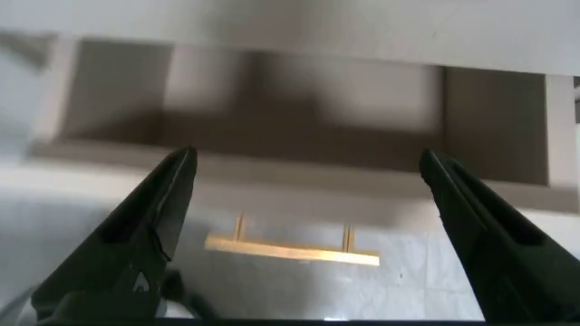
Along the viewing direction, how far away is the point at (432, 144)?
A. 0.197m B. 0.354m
B
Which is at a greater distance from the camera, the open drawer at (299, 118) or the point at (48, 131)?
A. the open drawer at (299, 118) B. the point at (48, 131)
A
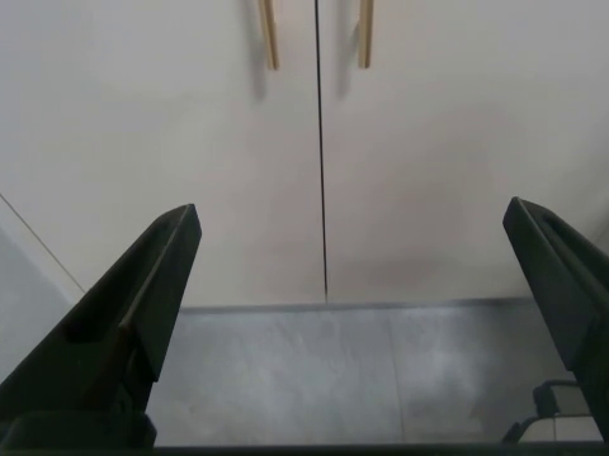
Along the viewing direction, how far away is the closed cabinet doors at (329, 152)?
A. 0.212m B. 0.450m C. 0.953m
B
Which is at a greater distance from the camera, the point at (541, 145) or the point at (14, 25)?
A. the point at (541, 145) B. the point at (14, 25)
A
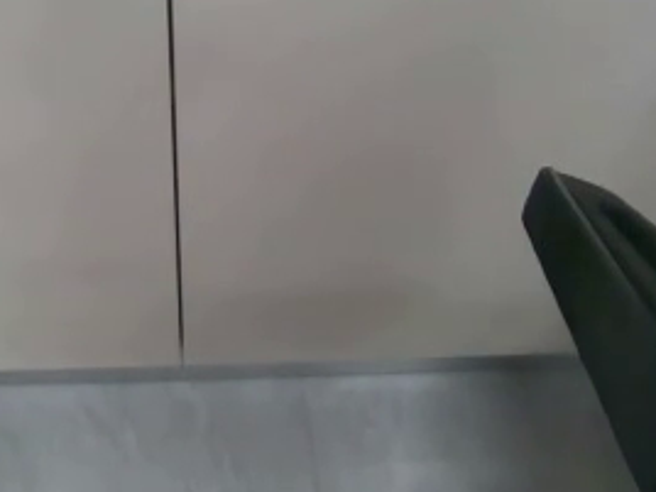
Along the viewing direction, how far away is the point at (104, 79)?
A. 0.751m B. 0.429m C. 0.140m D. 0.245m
B
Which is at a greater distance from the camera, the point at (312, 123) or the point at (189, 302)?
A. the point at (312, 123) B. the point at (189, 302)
B
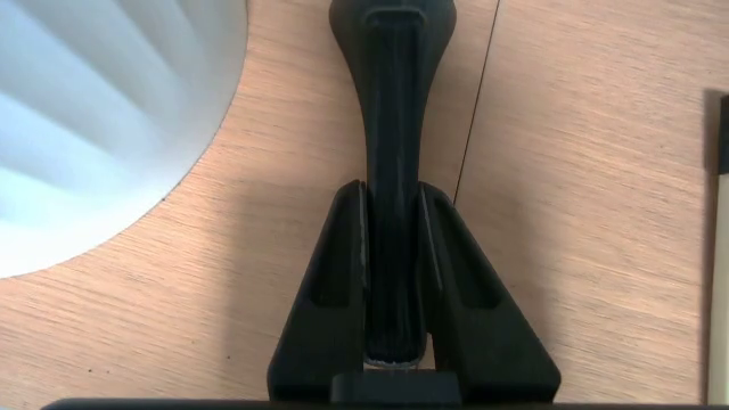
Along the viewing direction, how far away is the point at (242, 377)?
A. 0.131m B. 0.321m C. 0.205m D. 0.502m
A
